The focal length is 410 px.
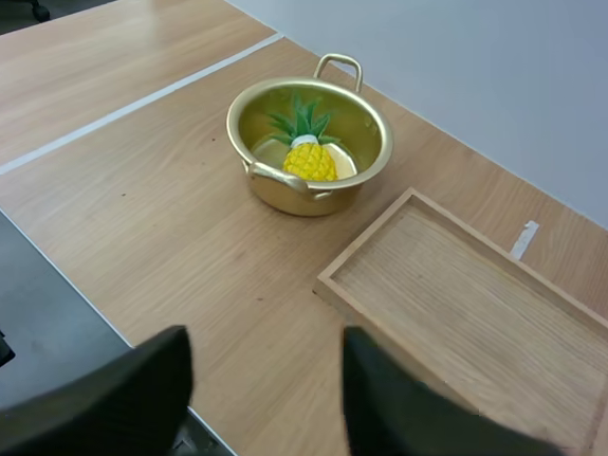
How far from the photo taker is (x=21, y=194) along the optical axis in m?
0.397

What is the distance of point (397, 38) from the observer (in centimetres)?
51.1

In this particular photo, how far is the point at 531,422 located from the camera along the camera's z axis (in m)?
0.320

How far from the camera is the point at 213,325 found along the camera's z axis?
344 mm

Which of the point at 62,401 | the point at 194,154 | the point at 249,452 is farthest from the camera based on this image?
the point at 194,154

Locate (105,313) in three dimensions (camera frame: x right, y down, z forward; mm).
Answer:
(-163, 70, 338)

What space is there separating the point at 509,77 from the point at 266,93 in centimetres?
26.7

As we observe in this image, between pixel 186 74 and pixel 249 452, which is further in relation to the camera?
pixel 186 74

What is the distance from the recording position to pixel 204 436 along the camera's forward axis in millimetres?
294

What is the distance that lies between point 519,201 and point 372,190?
180 mm

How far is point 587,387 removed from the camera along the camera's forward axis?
34.3 cm

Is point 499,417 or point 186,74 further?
point 186,74

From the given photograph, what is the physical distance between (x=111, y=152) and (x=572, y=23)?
47.8 centimetres

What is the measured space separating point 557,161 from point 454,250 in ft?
0.586

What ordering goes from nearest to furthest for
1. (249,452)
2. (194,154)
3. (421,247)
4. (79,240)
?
1. (249,452)
2. (79,240)
3. (421,247)
4. (194,154)

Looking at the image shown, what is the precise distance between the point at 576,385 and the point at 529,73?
0.313 metres

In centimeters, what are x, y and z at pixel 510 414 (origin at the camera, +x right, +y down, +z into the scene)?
(16.5, 14.9, 32.2)

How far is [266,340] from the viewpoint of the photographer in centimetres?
34.2

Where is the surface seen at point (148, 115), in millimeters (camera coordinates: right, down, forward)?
(-182, -132, 487)

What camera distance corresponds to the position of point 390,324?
1.169ft

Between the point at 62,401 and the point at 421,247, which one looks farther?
the point at 421,247

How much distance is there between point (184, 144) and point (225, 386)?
0.900 feet

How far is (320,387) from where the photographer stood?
325mm
